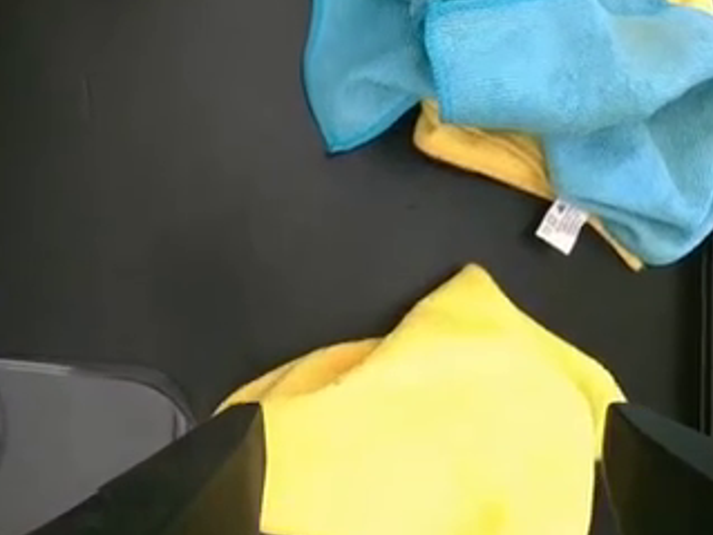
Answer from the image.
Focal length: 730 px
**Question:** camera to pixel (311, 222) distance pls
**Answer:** That's 37.3 centimetres.

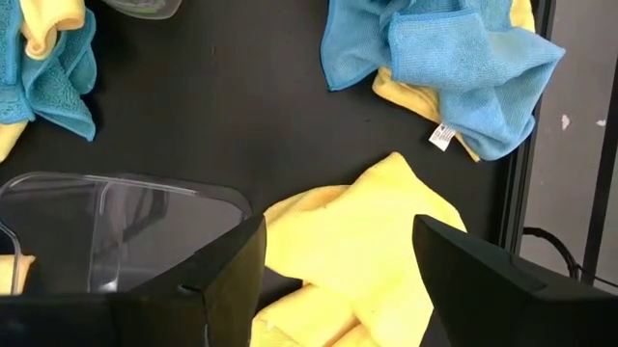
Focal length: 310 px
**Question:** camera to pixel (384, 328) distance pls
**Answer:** That's 30.2 centimetres.

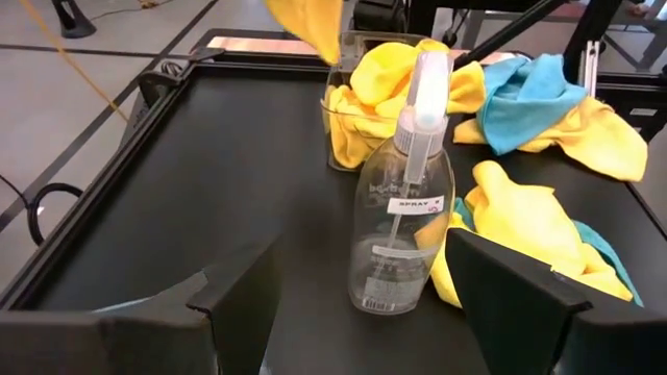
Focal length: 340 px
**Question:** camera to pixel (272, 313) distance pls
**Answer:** That's 9.4 centimetres.

